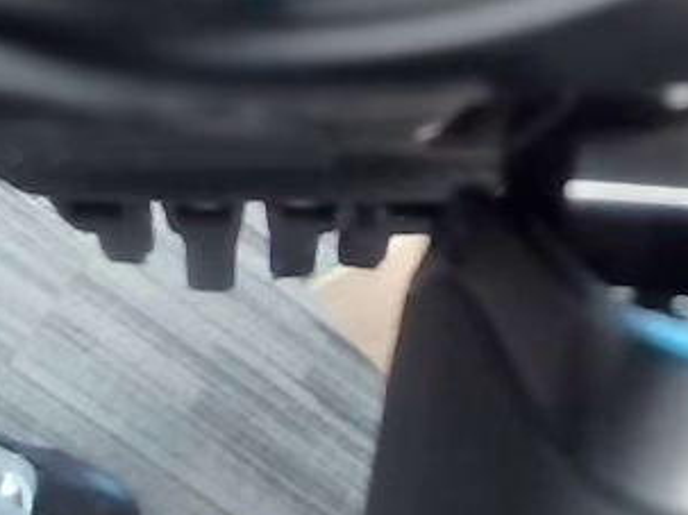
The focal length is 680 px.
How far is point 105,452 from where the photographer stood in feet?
1.773

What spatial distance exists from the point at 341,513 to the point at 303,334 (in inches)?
6.56

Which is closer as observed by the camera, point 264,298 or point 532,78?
point 532,78

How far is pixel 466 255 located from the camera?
0.063 metres

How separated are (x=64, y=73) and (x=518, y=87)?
0.120ft

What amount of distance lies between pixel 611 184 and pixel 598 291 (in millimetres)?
11

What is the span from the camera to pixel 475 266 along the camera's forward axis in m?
0.061

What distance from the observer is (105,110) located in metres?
0.055

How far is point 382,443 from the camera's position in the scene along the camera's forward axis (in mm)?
80

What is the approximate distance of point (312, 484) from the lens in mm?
603

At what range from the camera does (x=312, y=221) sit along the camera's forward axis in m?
0.111

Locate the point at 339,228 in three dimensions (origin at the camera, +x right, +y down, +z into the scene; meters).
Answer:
(-0.001, -0.004, 0.115)

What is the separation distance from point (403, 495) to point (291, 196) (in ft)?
0.120

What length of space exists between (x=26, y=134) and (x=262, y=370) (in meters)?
0.565

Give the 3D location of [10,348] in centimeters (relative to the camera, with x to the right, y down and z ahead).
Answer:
(-27.5, 7.7, 53.0)

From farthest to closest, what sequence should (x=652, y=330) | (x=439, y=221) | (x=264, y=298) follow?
(x=264, y=298) > (x=439, y=221) > (x=652, y=330)

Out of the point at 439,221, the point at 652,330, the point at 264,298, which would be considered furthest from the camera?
the point at 264,298

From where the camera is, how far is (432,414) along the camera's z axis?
0.214 ft

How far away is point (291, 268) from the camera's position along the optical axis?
0.425 feet

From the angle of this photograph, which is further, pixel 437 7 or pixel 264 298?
pixel 264 298

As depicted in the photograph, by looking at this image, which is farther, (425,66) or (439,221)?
(439,221)

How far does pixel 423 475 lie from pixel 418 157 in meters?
0.032

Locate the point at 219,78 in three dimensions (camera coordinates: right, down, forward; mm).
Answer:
(-10, -14, 54)
